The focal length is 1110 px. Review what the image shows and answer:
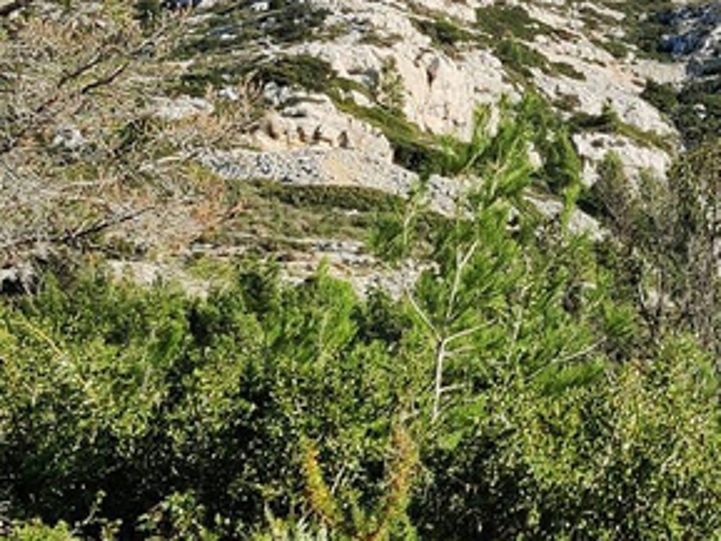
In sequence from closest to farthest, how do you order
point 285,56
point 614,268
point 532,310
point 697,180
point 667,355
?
point 667,355 → point 532,310 → point 697,180 → point 614,268 → point 285,56

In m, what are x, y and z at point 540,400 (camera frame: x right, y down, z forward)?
(1.01, 0.71, 6.47)

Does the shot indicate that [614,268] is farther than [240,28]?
Yes

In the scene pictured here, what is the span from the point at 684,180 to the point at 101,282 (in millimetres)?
9083

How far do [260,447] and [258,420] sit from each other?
0.42 feet

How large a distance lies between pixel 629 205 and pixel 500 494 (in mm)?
13242

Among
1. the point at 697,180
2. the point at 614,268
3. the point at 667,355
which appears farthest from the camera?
the point at 614,268

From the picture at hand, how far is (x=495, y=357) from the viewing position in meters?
7.67

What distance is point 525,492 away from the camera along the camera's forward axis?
5.58 m

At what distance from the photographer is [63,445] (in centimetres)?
576

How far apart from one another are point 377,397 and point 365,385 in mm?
84

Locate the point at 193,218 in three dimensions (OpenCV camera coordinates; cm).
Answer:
(-173, -55, 1142)

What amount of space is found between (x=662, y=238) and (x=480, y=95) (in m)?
46.4

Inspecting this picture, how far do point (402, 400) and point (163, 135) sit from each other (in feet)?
22.1

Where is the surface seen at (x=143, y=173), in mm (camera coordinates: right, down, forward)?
(-2291, -1032, 11567)

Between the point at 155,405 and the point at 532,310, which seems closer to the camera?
the point at 155,405

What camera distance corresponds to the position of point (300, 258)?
33.9 m

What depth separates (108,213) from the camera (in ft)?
37.6

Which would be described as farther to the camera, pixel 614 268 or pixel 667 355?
pixel 614 268

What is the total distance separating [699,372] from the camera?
931 cm

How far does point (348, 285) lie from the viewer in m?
9.21

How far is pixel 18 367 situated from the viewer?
657cm

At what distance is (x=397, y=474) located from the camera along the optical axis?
17.1ft
